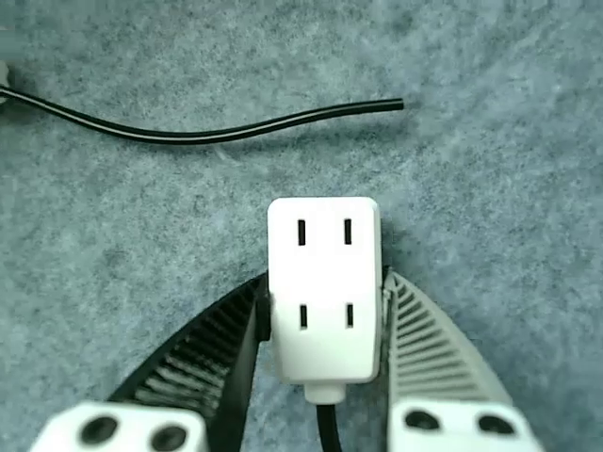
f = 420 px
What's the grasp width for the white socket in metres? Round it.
0.03

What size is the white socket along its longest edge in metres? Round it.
0.06

